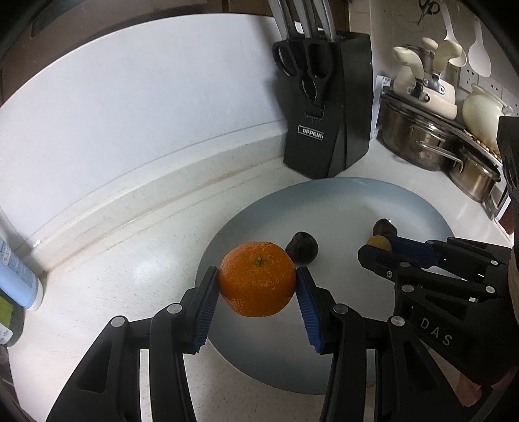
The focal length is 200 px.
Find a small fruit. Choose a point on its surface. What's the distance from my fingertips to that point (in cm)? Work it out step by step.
Where the fingertips would meet: at (256, 272), depth ≈ 13.1 cm
Small fruit: at (256, 279), depth ≈ 9.9 cm
Forward = object depth - fingertip depth = 9.9 - 13.1 = -3.2 cm
Right of the fingertips ≈ 0.0 cm
Down from the fingertips ≈ -0.5 cm
Straight-line distance = √(forward² + right² + down²) = √((-3.2)² + 0.0² + (-0.5)²) = 3.2 cm
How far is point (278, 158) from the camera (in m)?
0.329
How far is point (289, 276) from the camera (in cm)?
10.6
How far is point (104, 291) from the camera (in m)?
0.164
